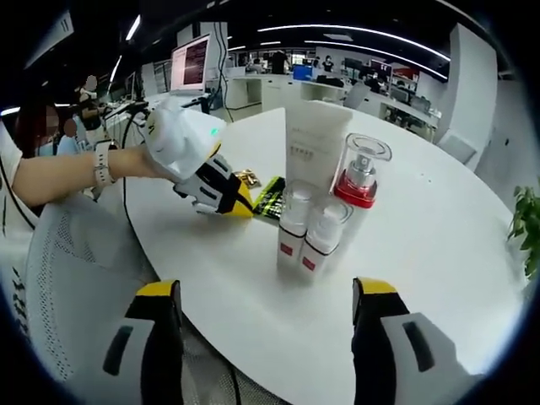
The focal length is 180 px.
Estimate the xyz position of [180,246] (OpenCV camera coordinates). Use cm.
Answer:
(-13.1, 6.6, 24.3)

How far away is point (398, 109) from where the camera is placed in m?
1.51

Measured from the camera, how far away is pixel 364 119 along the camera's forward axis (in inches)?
29.58

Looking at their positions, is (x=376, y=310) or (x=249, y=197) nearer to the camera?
(x=376, y=310)

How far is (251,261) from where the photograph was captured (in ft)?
0.75

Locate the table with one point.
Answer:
(439, 253)

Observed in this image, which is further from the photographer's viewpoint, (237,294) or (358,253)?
(358,253)

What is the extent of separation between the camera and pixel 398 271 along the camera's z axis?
0.652 ft

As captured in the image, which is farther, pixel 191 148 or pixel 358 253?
pixel 358 253

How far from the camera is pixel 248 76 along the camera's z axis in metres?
2.74

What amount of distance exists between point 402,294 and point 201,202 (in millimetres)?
302

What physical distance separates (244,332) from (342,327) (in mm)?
112

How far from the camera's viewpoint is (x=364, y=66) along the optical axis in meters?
2.96

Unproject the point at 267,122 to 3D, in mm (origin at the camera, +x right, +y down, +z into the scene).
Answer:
(1, -301, 622)

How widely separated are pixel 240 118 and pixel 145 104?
2447 mm

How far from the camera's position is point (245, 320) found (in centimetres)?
17.1

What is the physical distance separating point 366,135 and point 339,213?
2.007 feet

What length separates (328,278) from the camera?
20.7 centimetres
